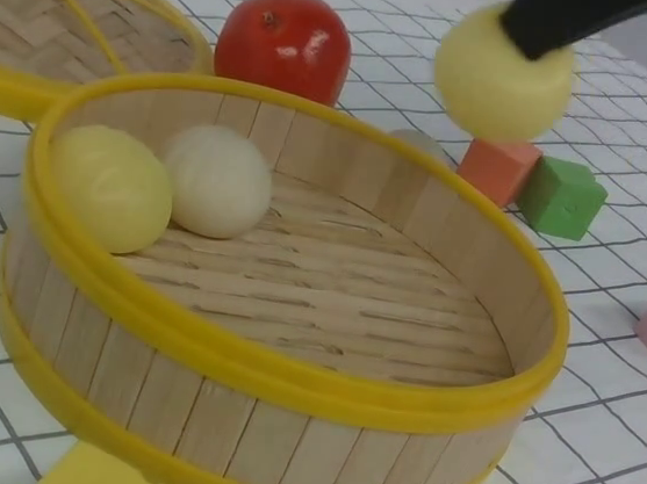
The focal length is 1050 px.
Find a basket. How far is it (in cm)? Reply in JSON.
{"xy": [311, 371], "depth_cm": 31.6}
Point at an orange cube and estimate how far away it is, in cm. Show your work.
Location: (497, 165)
Opposite edges: (470, 147), (525, 181)
Apparent size = √((525 − 470)² + (181 − 147)²) = 65 px
Actual size ≈ 3.8 cm
Distance = focal length × actual size / apparent size = 1050 × 3.8 / 65 = 61.4 cm
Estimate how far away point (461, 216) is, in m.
0.478
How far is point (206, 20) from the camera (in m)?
0.713
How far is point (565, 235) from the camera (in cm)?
62.9
